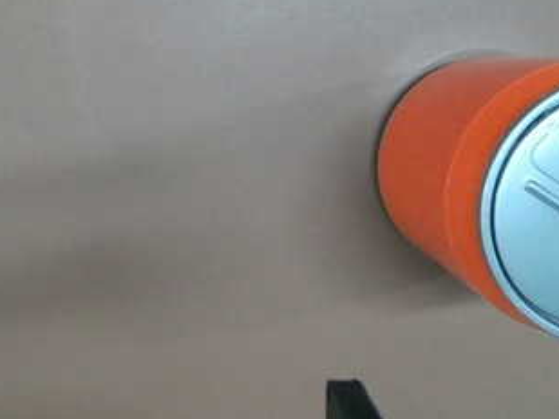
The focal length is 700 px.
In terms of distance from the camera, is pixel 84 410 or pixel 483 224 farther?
pixel 84 410

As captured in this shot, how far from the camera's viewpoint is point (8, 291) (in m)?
0.62

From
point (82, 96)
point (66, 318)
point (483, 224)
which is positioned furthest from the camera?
point (66, 318)

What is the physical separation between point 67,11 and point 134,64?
2.92 inches

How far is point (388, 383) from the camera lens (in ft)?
2.25

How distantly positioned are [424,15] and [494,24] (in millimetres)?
61

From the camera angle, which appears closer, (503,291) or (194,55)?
(503,291)

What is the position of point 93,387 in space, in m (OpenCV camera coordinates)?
(-0.175, 0.167, 0.655)

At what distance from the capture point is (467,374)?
27.28 inches

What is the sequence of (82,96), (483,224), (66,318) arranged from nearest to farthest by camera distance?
(483,224)
(82,96)
(66,318)

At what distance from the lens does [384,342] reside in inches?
26.65

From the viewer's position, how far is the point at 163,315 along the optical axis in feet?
2.12

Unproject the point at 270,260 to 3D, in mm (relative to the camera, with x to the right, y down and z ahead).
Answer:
(-10, 46, 647)

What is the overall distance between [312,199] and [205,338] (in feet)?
0.53

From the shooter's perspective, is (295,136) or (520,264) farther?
(295,136)

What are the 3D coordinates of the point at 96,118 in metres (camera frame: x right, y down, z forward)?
(-0.161, -0.080, 0.600)

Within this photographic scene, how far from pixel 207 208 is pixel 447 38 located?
0.840 ft

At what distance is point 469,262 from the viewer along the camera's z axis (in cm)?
47.2

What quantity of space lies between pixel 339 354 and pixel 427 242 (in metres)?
0.17

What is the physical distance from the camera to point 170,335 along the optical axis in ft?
2.14

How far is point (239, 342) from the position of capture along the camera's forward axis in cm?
66.1

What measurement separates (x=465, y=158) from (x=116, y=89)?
30.0 centimetres

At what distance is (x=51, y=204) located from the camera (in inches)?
24.10
